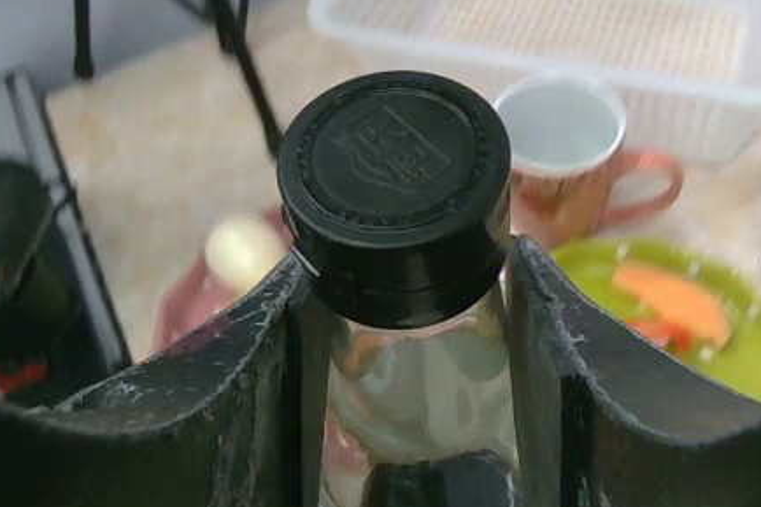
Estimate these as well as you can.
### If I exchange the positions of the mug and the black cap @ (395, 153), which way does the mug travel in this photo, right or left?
left

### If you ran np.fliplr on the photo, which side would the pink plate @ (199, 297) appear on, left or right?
right

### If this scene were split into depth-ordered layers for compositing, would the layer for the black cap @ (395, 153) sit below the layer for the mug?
no

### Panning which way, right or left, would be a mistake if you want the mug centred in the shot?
left

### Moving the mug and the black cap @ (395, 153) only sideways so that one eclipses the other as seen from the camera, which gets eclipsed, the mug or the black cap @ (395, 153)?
the mug

